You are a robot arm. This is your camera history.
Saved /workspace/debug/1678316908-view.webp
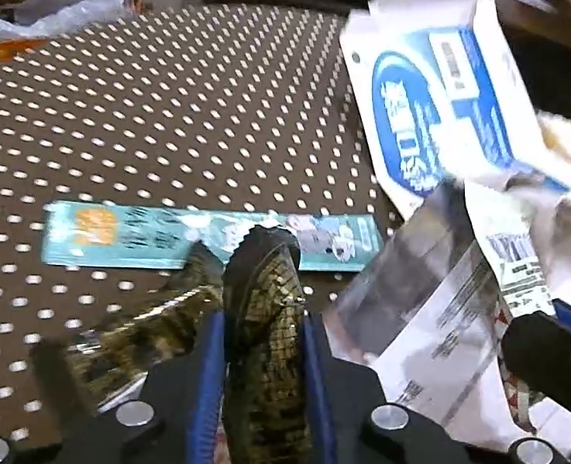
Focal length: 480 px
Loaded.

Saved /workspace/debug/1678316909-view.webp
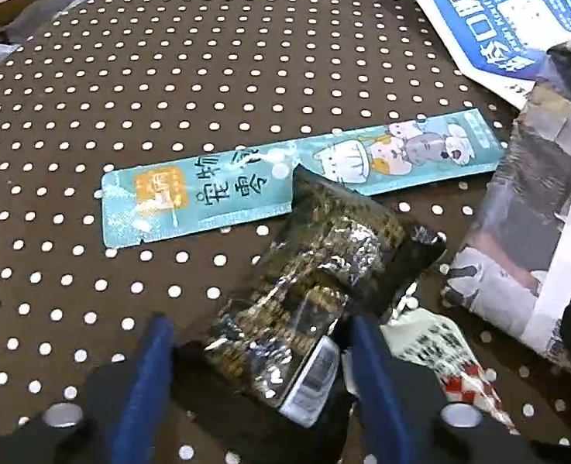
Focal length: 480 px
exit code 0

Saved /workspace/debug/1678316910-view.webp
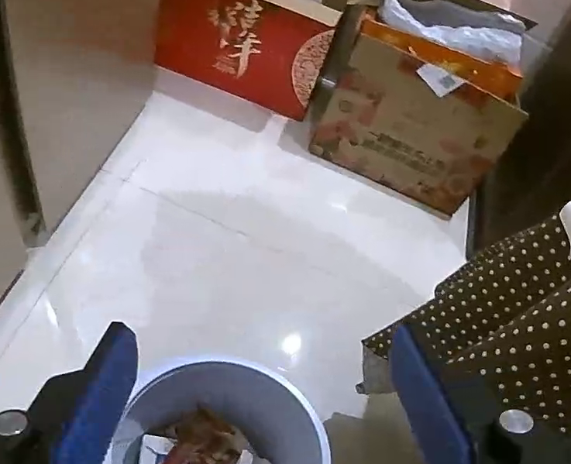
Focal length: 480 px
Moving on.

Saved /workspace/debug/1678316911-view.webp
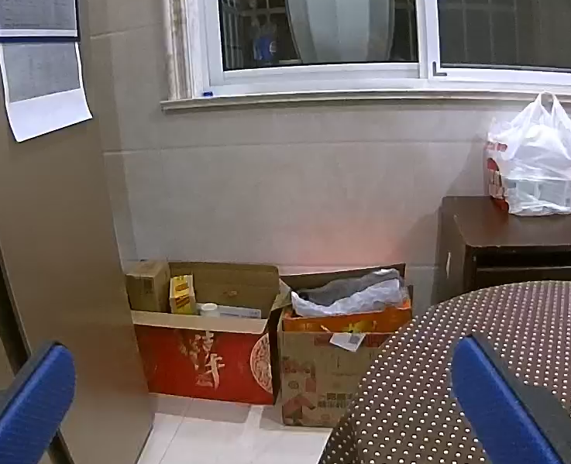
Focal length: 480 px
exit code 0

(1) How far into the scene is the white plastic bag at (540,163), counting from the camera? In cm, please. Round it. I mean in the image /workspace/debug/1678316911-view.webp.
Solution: Around 109cm.
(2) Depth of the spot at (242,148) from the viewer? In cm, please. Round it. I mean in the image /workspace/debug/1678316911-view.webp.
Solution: The depth is 141cm.
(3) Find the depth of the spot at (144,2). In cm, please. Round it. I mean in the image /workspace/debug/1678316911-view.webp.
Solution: Depth: 129cm.
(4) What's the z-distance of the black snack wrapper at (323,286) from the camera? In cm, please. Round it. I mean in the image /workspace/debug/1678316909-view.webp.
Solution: The camera is 12cm from the black snack wrapper at (323,286).
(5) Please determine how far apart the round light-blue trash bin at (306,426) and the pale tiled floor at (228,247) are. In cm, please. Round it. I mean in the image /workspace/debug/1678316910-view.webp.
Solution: Roughly 46cm.
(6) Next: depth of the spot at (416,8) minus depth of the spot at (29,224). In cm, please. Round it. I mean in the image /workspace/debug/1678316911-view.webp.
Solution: Something like 51cm.
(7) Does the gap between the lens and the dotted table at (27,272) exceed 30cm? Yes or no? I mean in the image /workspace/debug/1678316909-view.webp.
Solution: No.
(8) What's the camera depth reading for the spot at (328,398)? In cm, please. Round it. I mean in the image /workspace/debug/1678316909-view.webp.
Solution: That's 11cm.
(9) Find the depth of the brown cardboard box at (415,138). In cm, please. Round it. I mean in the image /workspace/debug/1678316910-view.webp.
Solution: Looks like 98cm.
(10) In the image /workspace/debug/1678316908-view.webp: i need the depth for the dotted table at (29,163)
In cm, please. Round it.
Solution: Approximately 20cm.
